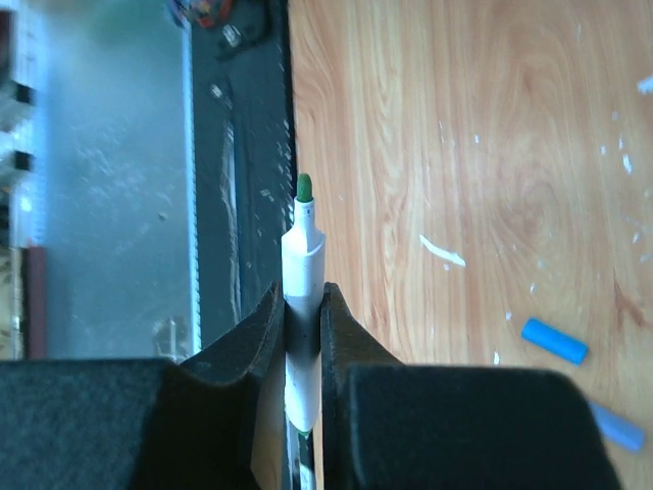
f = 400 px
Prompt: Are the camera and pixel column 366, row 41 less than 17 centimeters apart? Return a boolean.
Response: False

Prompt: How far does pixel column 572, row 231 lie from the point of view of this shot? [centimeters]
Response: 21.5 centimeters.

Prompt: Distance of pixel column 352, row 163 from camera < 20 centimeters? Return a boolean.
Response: False

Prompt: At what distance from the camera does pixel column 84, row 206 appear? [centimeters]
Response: 51.3 centimeters.

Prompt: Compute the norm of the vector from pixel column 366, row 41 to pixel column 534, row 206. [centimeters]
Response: 17.1 centimeters.

